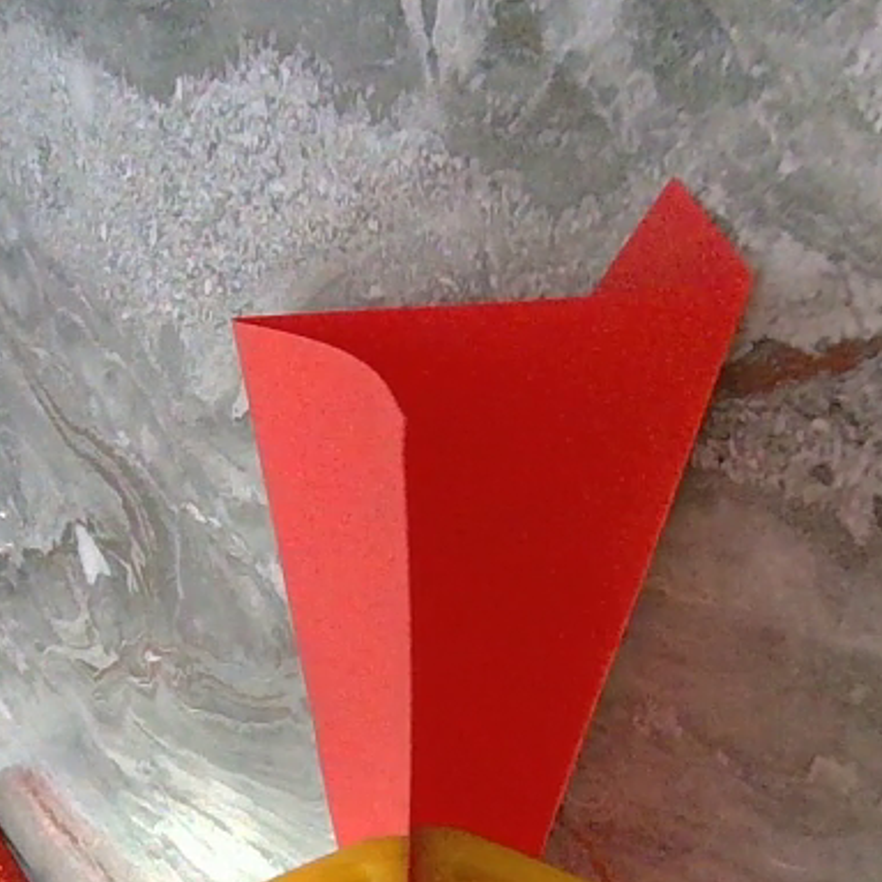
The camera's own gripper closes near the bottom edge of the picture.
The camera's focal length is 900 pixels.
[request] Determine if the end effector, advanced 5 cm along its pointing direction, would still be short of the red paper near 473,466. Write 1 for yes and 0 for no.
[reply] 0
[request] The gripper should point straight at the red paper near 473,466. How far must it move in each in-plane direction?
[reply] Right by 0.7 cm / up by 3.8 cm
